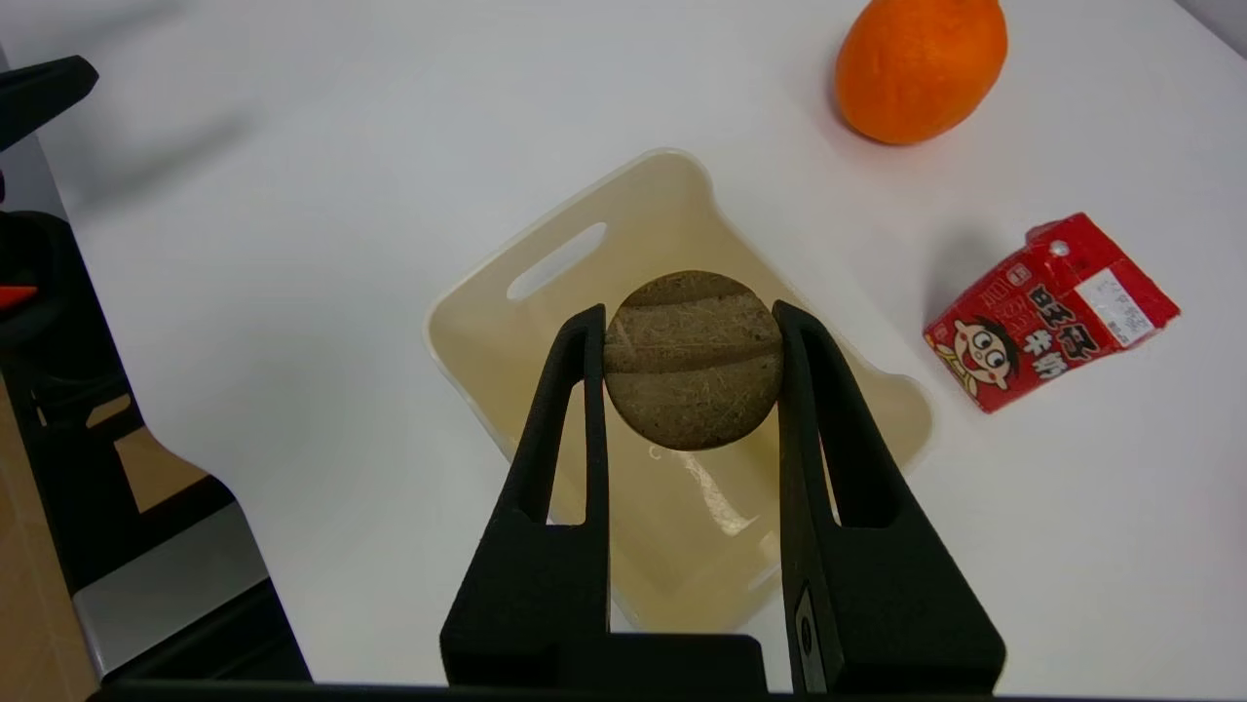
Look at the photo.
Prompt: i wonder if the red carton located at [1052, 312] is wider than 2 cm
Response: Yes

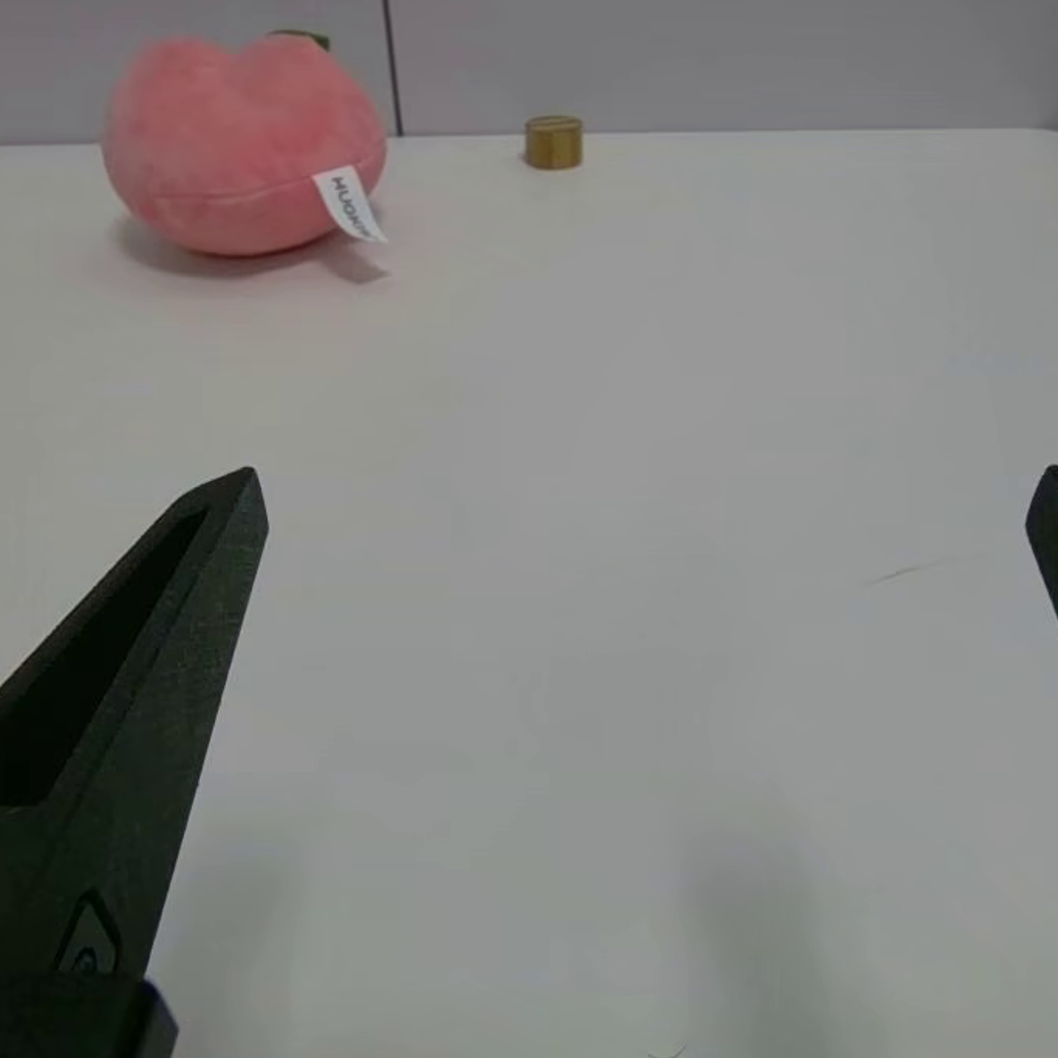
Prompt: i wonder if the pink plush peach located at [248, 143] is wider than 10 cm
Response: No

